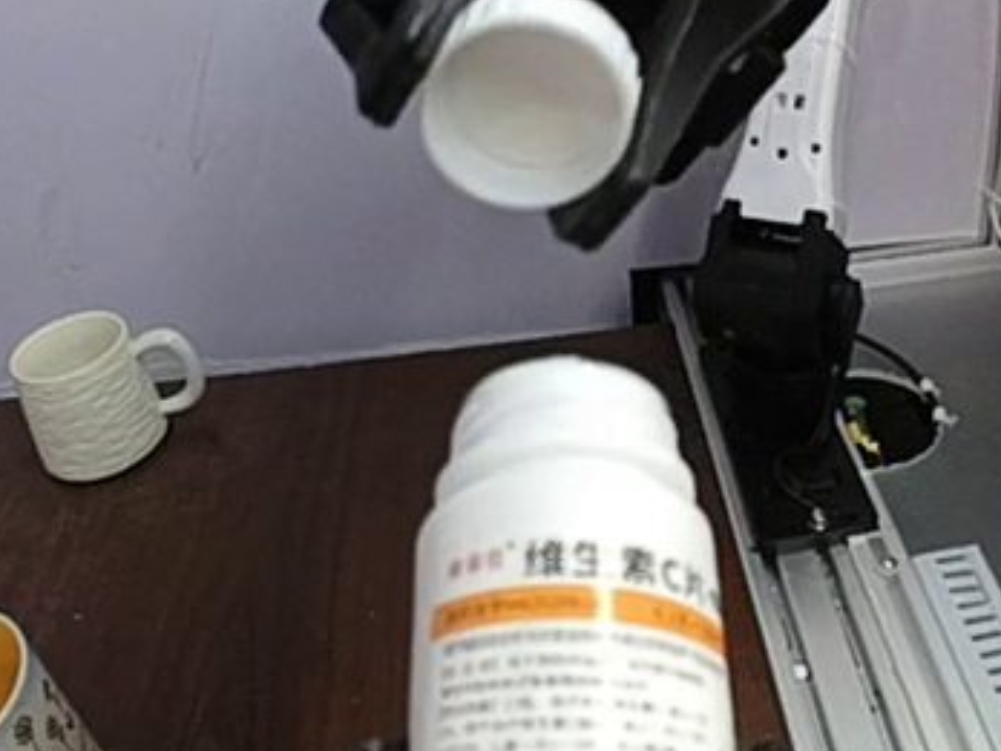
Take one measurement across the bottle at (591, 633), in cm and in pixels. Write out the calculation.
Actual size ≈ 2.9 cm
Edges: (415, 633), (720, 633)
Apparent size = 720 − 415 = 305 px
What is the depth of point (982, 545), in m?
0.481
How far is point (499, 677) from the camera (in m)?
0.080
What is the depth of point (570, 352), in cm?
70.2
